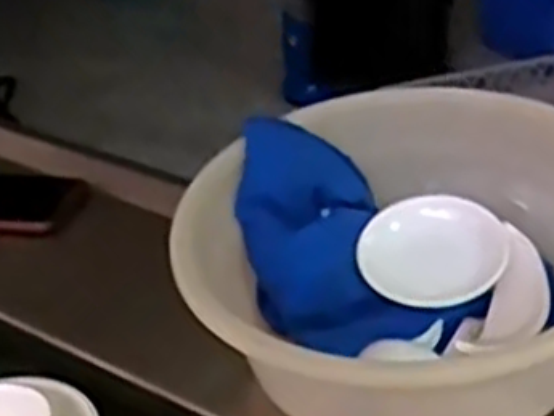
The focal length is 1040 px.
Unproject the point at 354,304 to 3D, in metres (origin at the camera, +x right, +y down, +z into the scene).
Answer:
(0.048, 0.059, 0.641)

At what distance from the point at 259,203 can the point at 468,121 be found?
14.5cm

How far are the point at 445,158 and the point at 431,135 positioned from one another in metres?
0.02

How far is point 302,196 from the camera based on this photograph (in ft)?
2.17

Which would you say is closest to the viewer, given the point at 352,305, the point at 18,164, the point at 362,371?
the point at 362,371

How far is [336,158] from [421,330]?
5.11 inches

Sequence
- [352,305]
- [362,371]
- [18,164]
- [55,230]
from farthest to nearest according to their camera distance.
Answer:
[18,164]
[55,230]
[352,305]
[362,371]

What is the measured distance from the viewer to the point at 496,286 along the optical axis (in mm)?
634

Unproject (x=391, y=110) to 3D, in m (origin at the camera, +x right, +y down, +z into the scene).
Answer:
(0.074, -0.064, 0.676)

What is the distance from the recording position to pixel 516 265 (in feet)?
2.06

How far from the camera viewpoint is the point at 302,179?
666mm

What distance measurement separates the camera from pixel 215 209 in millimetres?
636

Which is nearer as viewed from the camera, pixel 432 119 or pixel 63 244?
pixel 432 119

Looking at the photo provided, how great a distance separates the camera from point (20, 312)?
817 millimetres

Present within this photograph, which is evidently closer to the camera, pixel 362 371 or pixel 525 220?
pixel 362 371

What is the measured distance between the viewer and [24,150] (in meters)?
1.01

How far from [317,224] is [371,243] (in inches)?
1.45

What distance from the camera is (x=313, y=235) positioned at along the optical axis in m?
0.66

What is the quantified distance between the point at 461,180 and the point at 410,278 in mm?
88

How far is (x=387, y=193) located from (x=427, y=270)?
0.08m

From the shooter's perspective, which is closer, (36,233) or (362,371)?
(362,371)

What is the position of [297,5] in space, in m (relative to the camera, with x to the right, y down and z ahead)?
(0.057, -0.547, 2.813)

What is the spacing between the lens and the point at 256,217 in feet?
2.15
